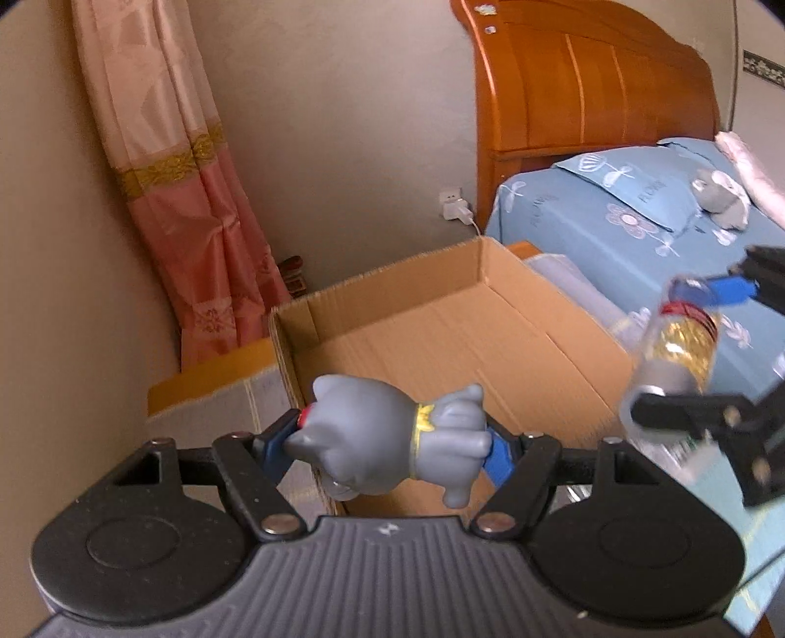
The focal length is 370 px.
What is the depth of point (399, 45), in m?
0.763
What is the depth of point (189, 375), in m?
0.375
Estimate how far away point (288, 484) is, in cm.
27.8
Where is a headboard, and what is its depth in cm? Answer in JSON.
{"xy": [573, 76], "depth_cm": 81.7}
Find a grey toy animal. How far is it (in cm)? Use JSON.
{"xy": [363, 433], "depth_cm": 11.7}
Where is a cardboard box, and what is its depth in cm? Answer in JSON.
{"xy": [429, 324], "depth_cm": 38.3}
